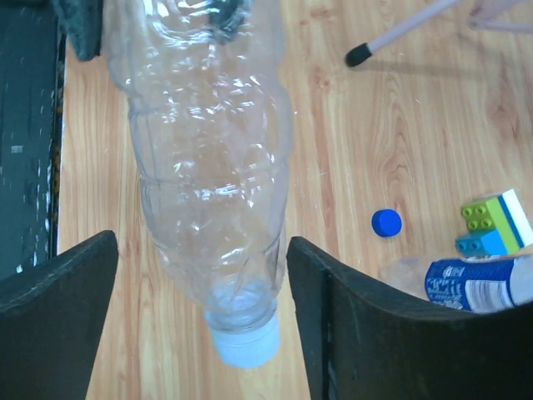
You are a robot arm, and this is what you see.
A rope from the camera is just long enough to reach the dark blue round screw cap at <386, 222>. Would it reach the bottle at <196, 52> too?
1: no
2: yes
2
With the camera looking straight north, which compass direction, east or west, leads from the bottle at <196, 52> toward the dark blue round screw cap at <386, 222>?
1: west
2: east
2
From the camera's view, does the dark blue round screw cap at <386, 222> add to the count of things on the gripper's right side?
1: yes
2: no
1
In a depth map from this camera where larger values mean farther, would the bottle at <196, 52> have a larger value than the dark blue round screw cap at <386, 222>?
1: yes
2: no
2
